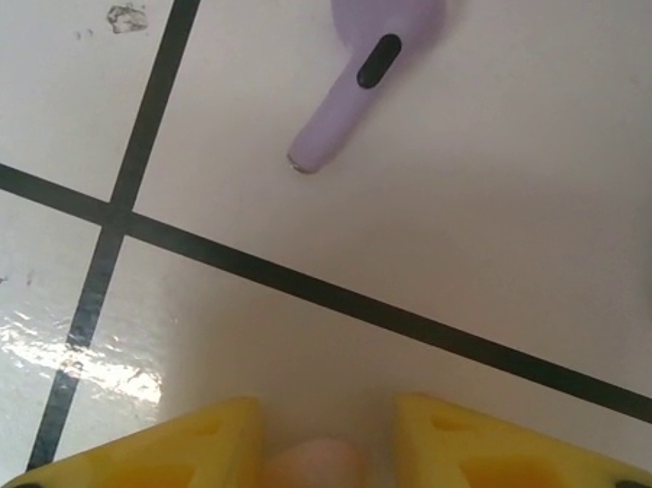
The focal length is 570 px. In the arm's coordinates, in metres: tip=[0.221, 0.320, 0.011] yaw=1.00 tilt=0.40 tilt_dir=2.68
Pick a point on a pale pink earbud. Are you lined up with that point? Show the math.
Pale pink earbud: pixel (313, 472)
Where the gripper would land: (326, 423)
Gap right in the picture ≈ -0.002 m
Gap up in the picture ≈ -0.007 m
Picture right, in the arm's axes = (cos(yaw), sin(yaw)) = (cos(1.00), sin(1.00)) = (0.540, 0.841)
Picture up, in the arm's axes = (-sin(yaw), cos(yaw)) = (-0.841, 0.540)
Move = gap right * picture right + gap up * picture up = -0.002 * (0.540, 0.841) + (-0.007) * (-0.841, 0.540) = (0.005, -0.005) m
Goal = tip + move = (0.221, 0.320) + (0.005, -0.005) = (0.226, 0.315) m
Length of the move = sqrt(0.005^2 + (-0.005)^2) = 0.007 m
Lined up (within 0.02 m)? 0.007 < 0.02, so yes
